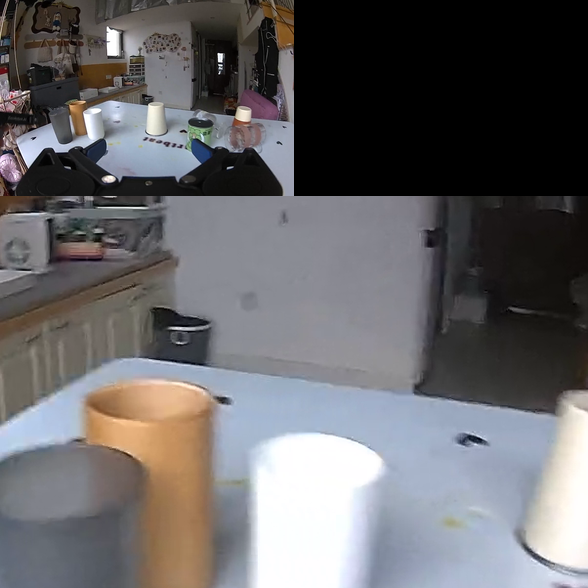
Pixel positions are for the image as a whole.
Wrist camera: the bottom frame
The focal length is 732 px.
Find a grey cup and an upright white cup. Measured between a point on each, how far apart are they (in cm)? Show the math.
Grey cup: at (63, 573), depth ≈ 29.0 cm
Upright white cup: at (313, 534), depth ≈ 33.6 cm
Difference in the image plane ≈ 10.8 cm
Depth difference = 33.6 − 29.0 = 4.6 cm
Total distance = √(difference in the image plane² + depth difference²) = √(10.8² + 4.6²) = 11.7 cm
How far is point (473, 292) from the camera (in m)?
3.975
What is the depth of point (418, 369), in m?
2.934
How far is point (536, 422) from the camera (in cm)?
66.2
